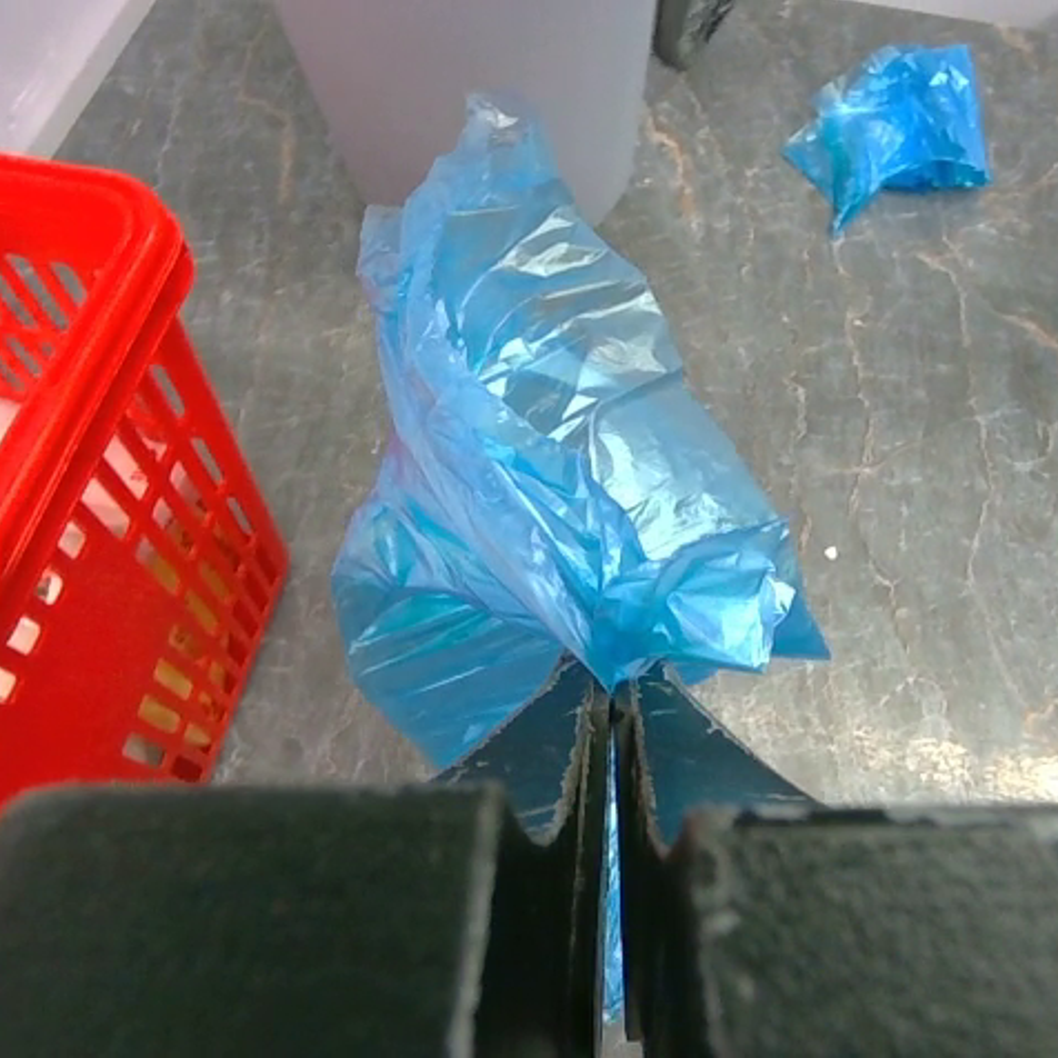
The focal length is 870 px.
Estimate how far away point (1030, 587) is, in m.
0.47
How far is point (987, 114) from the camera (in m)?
0.62
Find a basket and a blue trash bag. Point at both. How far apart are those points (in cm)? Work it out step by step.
Basket: pixel (85, 647), depth ≈ 28.4 cm
Blue trash bag: pixel (901, 125), depth ≈ 57.7 cm
Difference in the image plane ≈ 47.5 cm
Depth difference = 57.7 - 28.4 = 29.3 cm
Total distance = √(difference in the image plane² + depth difference²) = √(47.5² + 29.3²) = 55.8 cm
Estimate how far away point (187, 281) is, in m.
0.28
